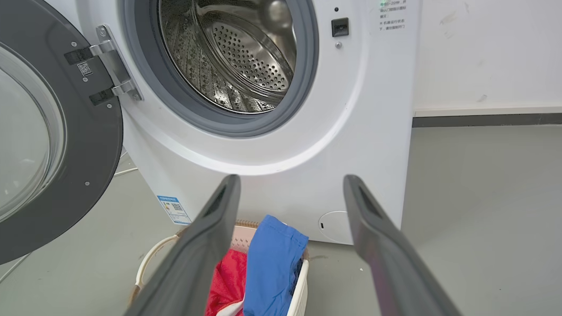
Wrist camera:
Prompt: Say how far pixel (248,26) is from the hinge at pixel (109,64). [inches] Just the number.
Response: 15.7

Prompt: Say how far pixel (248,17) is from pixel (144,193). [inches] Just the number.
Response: 28.4

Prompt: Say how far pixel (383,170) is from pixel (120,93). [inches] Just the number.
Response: 19.8

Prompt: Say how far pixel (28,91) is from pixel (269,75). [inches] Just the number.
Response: 22.0

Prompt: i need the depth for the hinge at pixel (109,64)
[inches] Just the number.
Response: 18.8

